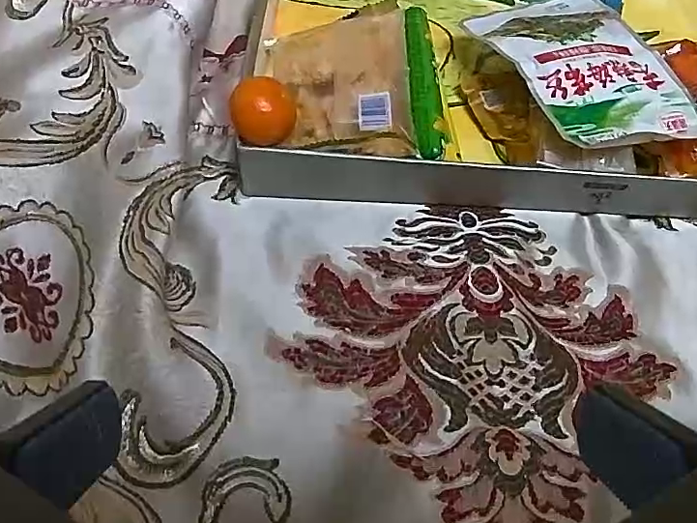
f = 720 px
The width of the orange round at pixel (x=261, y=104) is 3.1 centimeters.
